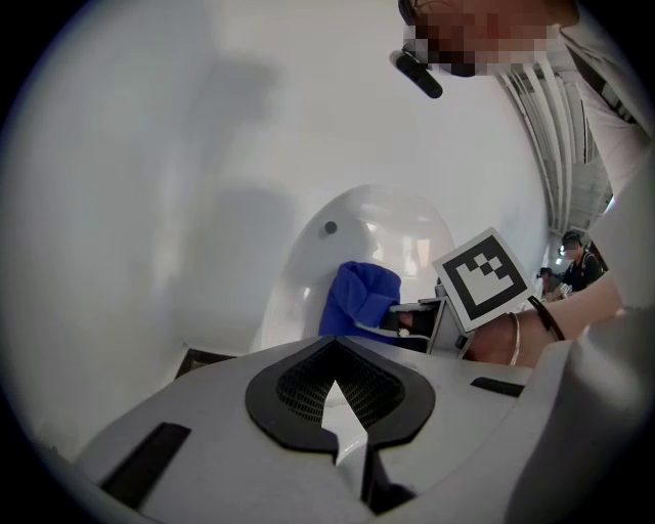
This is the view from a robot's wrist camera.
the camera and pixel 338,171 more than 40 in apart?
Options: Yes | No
No
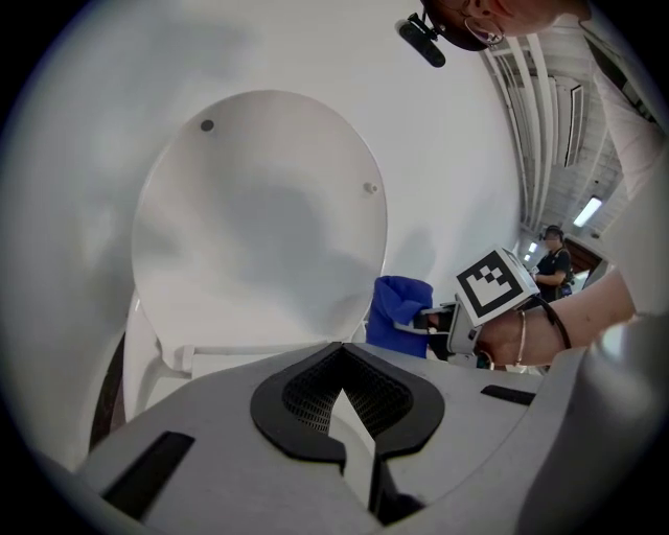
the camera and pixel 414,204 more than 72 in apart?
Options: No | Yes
No
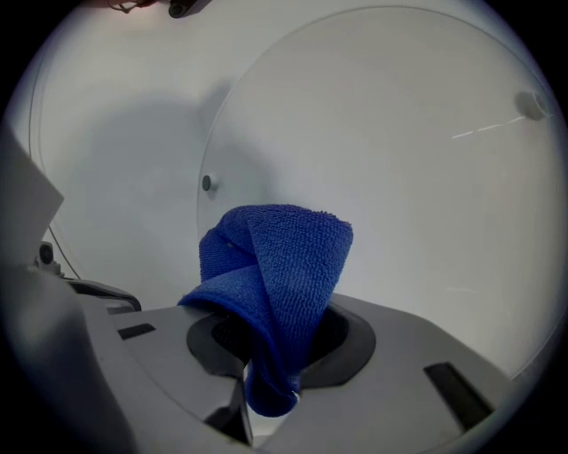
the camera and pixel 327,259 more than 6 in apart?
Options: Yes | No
No
